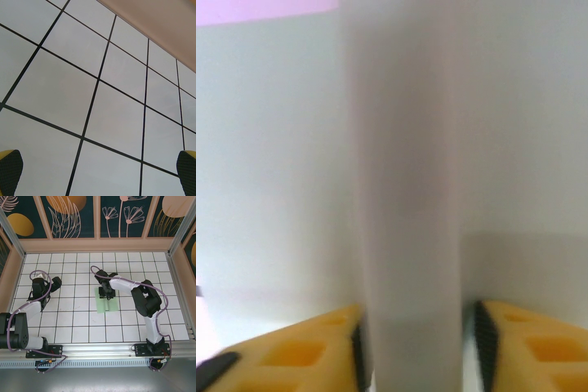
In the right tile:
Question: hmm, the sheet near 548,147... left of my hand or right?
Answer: From what I can see, right.

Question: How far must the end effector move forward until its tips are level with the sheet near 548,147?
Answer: 7 mm more.

